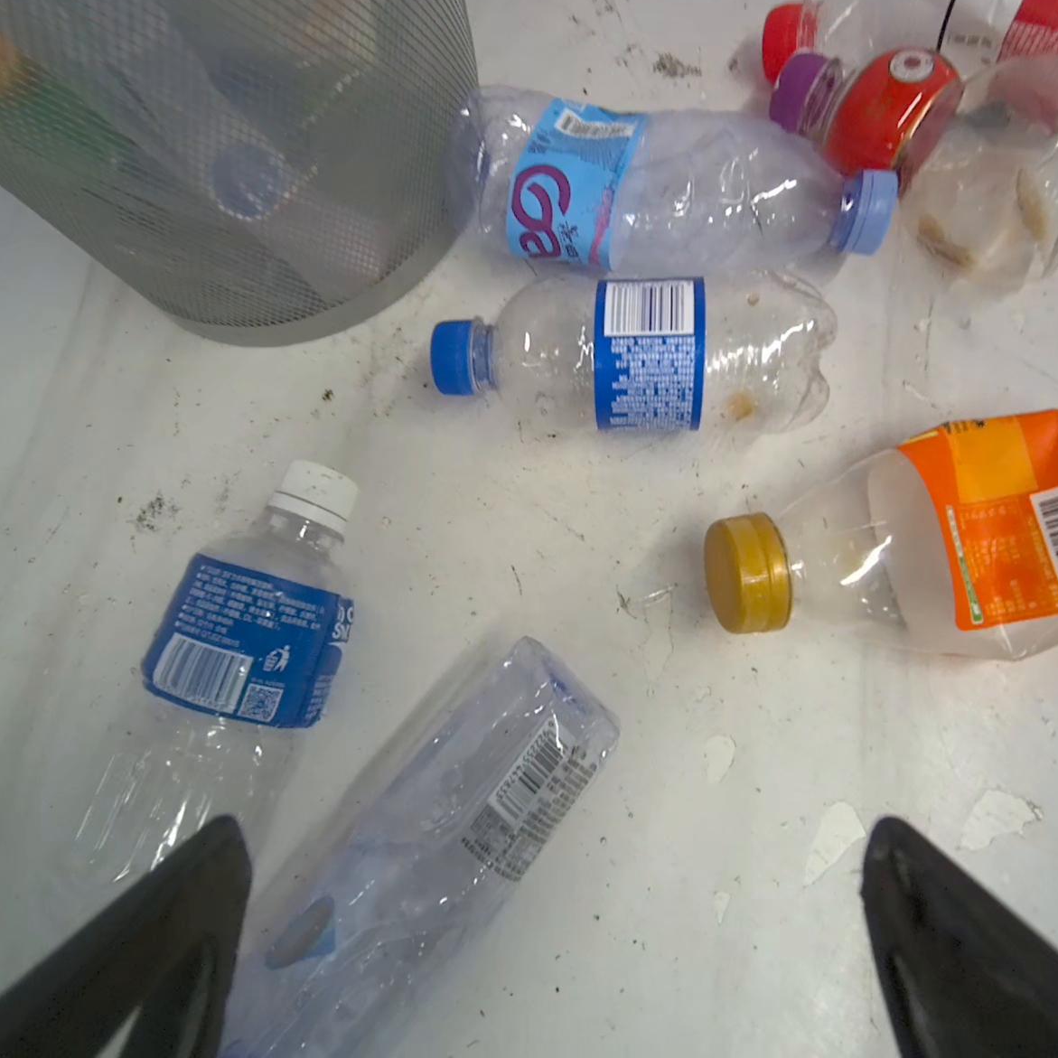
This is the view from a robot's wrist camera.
**Can you estimate how long the blue-capped bottle at (616, 351) is?**
Approx. 0.154 metres

**What is the depth value of the blue-capped bottle at (616, 351)?**
Approx. 0.230 metres

